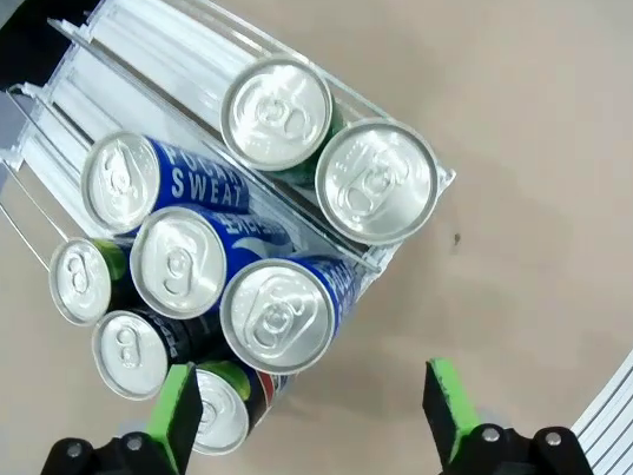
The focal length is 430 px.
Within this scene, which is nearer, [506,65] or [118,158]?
[118,158]

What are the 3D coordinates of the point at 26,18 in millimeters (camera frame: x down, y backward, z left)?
(-271, -386, 358)

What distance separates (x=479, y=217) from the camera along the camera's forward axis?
0.301m

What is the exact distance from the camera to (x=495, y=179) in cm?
29.7

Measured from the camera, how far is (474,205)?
0.988ft

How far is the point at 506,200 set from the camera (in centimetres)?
29.7

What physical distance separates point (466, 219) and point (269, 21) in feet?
0.740

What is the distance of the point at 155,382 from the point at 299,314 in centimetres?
10.0

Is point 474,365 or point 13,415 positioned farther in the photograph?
point 13,415

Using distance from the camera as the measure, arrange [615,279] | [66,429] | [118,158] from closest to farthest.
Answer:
[118,158]
[615,279]
[66,429]

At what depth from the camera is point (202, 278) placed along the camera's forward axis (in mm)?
188

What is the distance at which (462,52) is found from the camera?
0.296 meters

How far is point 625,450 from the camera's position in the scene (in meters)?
0.395

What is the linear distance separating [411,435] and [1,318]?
45.7 cm

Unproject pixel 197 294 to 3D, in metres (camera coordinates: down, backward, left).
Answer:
(0.026, -0.189, 0.055)

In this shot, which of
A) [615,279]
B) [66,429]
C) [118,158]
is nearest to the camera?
[118,158]

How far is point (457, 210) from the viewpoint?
30.4 cm

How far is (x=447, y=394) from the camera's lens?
0.380 ft

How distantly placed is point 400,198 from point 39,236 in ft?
1.248

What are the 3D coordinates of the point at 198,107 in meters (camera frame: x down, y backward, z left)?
(-0.108, -0.332, 0.098)

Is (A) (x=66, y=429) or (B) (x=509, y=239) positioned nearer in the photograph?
(B) (x=509, y=239)

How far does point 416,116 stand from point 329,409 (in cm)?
24.1

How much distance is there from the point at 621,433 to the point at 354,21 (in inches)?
22.04
